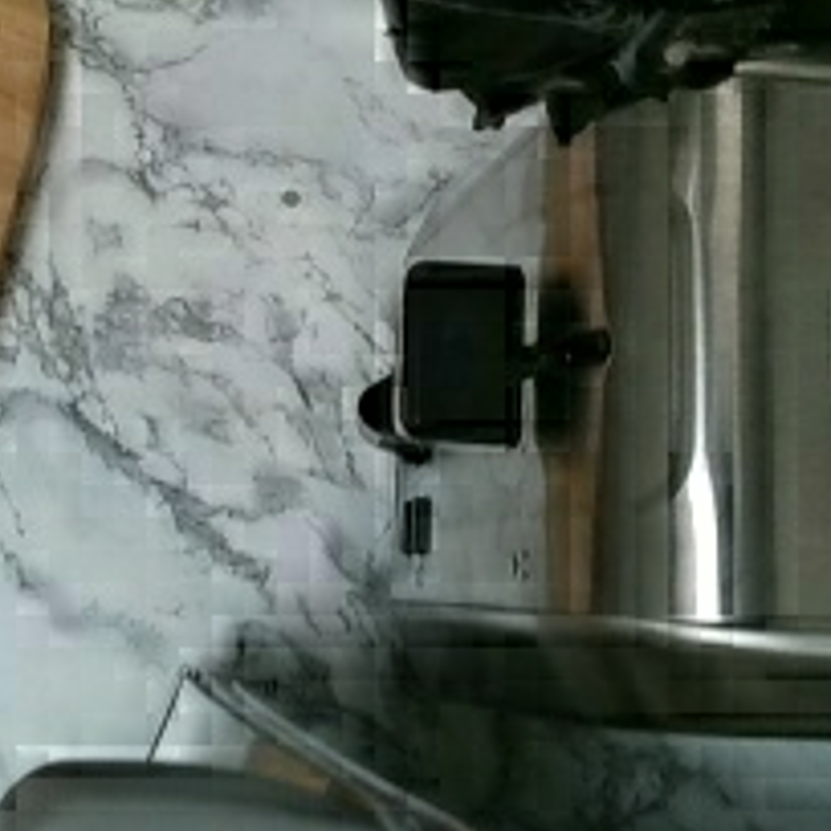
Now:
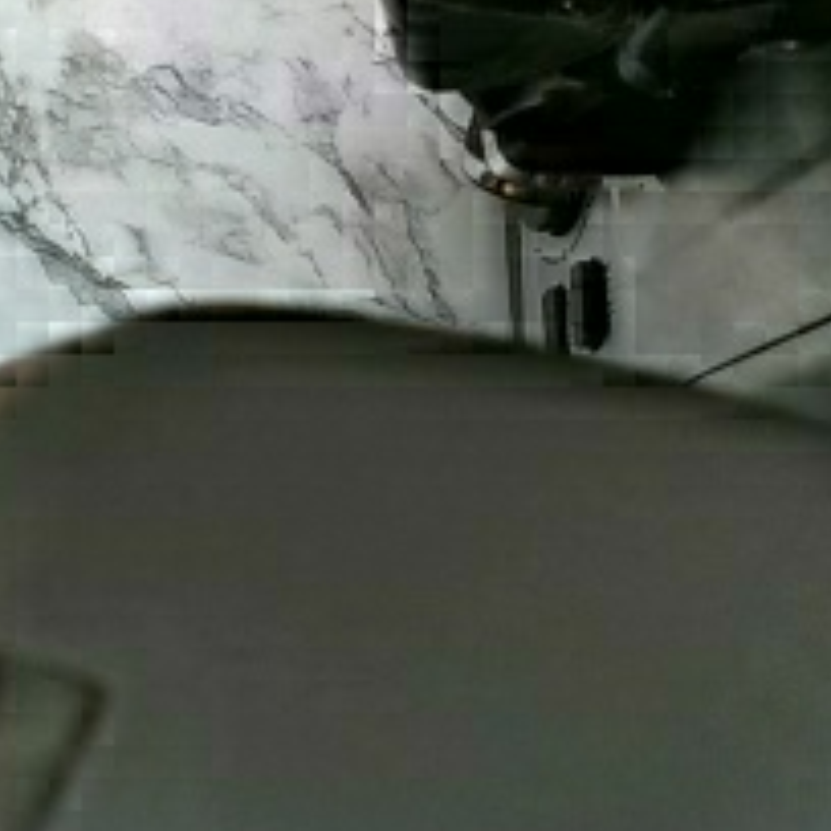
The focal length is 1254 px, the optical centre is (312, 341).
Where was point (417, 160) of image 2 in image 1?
[348, 373]
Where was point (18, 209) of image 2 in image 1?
[71, 400]
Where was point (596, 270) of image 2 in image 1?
[426, 504]
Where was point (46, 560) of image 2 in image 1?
out of view
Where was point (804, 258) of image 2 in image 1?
[496, 569]
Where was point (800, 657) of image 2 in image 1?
out of view
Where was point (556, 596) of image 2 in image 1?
out of view
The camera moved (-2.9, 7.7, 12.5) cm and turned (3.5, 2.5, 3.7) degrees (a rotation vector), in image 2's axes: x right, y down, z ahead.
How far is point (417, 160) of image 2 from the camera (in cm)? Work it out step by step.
Match in image 1: (348, 373)
Lens distortion: small
Without the rotation = (348, 373) rotated by (-3.5, -2.5, -3.7) degrees = (298, 449)
Disparity in y = 449 - 160 = 289 px
Pixels from centre = 449 - 341 = 108 px
Depth = (focal length * move down - pixels from centre * move ahead) / disparity = (1254 * 7.7 - 108 * 12.5) / 289 = (9655.8 - 1350) / 289 = 8305.8 / 289 = 28.7 cm
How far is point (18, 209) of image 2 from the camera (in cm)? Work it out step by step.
Match in image 1: (71, 400)
Lens distortion: small
Without the rotation = (71, 400) rotated by (-3.5, -2.5, -3.7) degrees = (19, 495)
Disparity in y = 495 - 209 = 286 px
Pixels from centre = 495 - 341 = 154 px
Depth = (focal length * move down - pixels from centre * move ahead) / disparity = (1254 * 7.7 - 154 * 12.5) / 286 = (9655.8 - 1925) / 286 = 7730.8 / 286 = 27.0 cm
